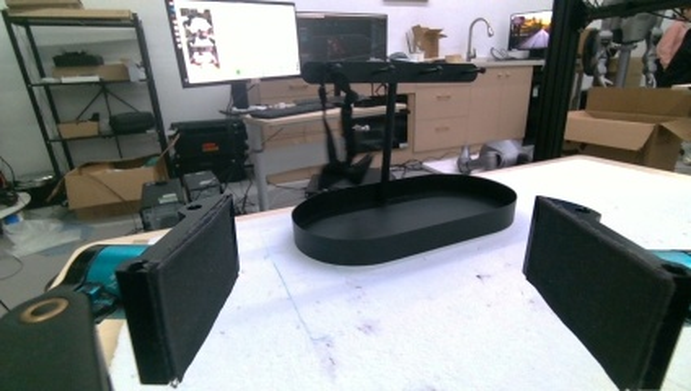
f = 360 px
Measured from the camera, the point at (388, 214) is 1.6 ft away.
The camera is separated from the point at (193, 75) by 5.1 ft.
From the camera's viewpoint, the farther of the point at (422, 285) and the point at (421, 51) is the point at (421, 51).
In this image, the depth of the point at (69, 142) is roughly 8.6 ft.
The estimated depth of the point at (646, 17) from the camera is 8.8 ft.
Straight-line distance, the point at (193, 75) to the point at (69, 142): 5.7 ft.
